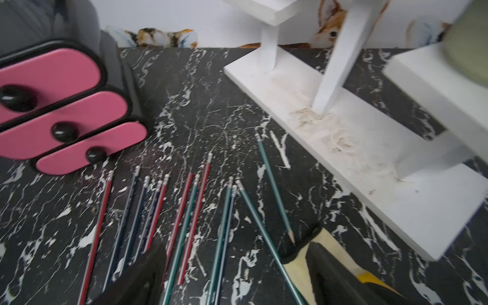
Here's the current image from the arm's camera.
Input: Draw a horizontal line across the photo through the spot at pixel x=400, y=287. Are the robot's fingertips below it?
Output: no
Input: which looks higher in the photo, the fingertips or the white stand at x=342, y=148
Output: the white stand at x=342, y=148
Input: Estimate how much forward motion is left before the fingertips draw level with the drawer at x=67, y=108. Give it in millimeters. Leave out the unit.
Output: 180
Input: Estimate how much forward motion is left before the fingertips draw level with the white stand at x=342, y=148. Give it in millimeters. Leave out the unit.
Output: 197
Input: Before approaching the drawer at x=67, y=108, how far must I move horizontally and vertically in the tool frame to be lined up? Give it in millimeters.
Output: 242 left / 35 up
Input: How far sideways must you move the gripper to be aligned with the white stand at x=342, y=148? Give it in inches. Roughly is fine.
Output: 7 right
